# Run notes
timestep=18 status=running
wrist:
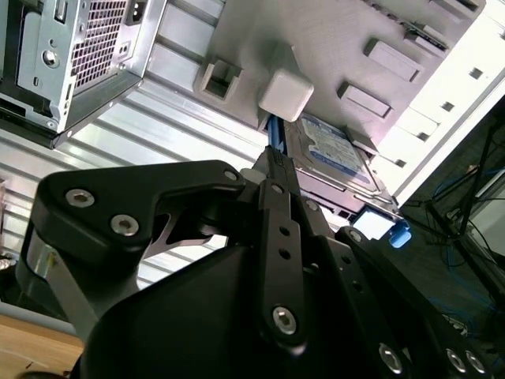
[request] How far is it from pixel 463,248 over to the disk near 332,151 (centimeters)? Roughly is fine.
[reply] 105
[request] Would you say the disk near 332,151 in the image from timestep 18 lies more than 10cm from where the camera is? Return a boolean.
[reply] True
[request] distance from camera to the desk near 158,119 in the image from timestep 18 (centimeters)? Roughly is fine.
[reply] 37
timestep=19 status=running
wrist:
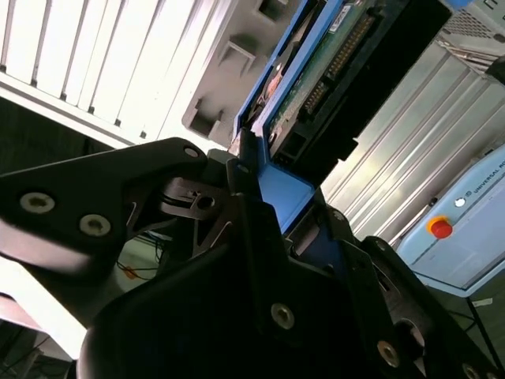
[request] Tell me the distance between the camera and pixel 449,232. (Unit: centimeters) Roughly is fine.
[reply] 49
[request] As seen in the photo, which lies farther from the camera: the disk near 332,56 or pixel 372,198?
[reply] pixel 372,198
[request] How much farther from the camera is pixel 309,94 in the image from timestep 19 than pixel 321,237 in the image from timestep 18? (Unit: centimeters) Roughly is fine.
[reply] 2
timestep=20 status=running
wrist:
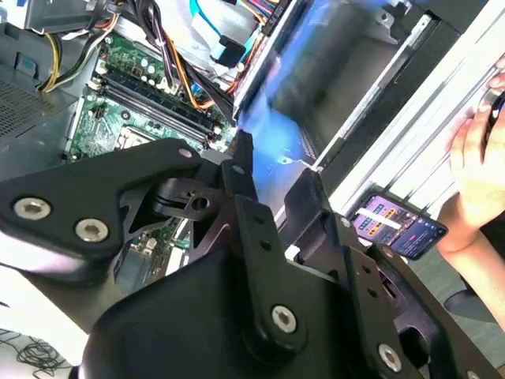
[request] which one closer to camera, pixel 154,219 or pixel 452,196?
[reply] pixel 154,219
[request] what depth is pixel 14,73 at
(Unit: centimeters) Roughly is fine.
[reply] 36
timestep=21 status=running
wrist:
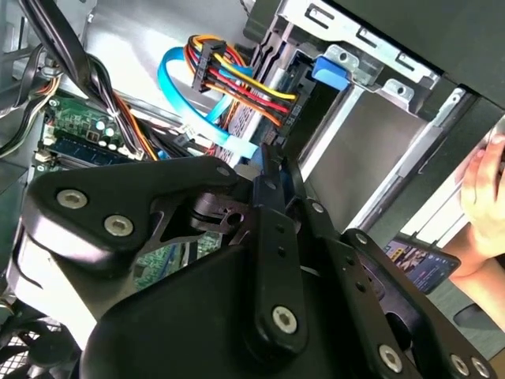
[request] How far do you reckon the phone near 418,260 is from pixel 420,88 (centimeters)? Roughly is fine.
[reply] 36
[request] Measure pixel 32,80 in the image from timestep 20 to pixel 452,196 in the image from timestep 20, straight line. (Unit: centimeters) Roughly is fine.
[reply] 60
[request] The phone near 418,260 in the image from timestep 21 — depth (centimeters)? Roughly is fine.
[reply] 44
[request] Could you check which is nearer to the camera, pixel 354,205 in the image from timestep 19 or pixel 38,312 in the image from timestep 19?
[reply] pixel 38,312 in the image from timestep 19
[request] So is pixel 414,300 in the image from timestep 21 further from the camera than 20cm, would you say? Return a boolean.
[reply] False
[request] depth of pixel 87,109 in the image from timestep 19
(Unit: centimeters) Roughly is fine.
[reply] 45
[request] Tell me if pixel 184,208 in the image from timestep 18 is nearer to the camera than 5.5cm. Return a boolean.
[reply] False
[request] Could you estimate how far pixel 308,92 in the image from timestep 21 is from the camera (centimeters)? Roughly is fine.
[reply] 15
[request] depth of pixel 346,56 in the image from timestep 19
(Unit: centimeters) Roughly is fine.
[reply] 11
